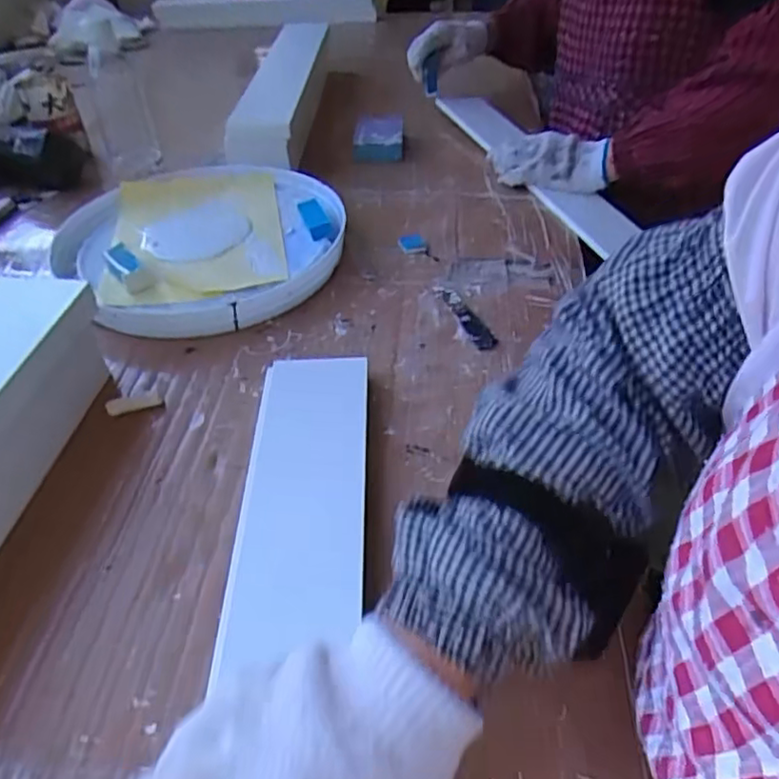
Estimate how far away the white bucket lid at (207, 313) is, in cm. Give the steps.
Endpoints: (52, 274), (345, 209)
Real size ≈ 33.4 cm
Size in the image = √((345 − 52)² + (274 − 209)²) = 300 px
Focal length ≈ 640 px
Distance from the camera = focal length × real size ÷ size in the image = 640 × 33.4 ÷ 300 = 71.3 cm
